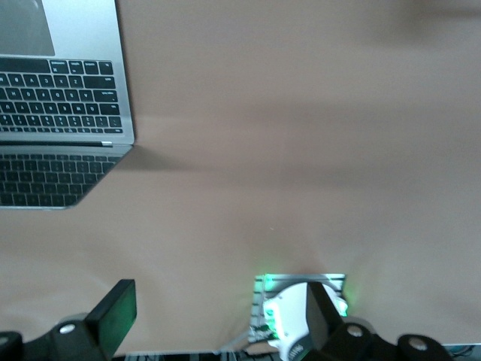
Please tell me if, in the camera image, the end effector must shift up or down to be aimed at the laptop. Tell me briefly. Shift up, then it points at the laptop.
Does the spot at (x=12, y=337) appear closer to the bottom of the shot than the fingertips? Yes.
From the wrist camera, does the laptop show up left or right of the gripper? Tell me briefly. For the laptop, it's left.
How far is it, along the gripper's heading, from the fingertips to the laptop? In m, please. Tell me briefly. Estimated 0.277 metres.
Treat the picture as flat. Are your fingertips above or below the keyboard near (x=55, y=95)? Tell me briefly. The fingertips appear below the keyboard near (x=55, y=95) in the picture.
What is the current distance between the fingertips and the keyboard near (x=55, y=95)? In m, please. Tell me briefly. It's 0.387 metres.
